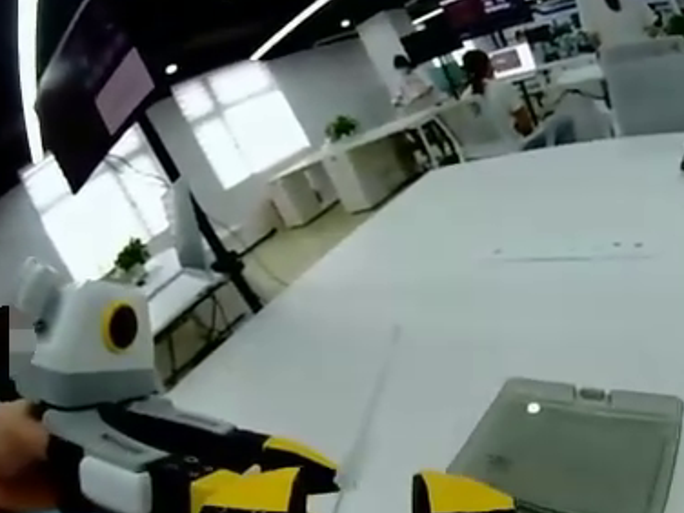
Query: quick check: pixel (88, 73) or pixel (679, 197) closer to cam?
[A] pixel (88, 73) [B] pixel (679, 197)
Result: B
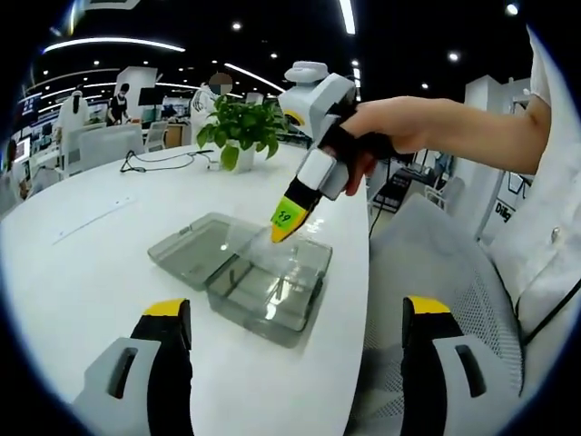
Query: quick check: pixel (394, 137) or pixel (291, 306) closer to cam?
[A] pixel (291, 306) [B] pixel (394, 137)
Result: B
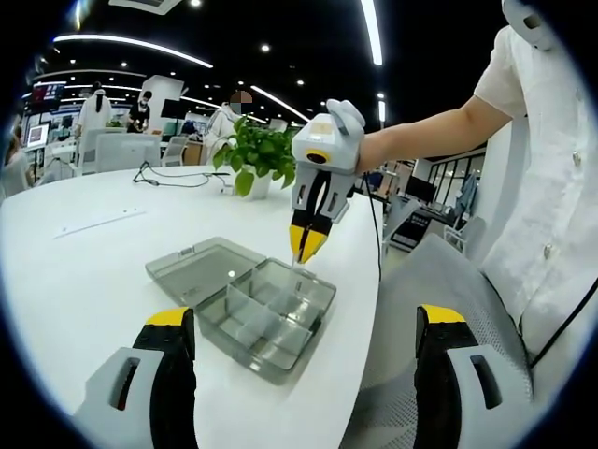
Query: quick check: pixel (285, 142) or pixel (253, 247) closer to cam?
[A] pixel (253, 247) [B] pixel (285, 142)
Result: A
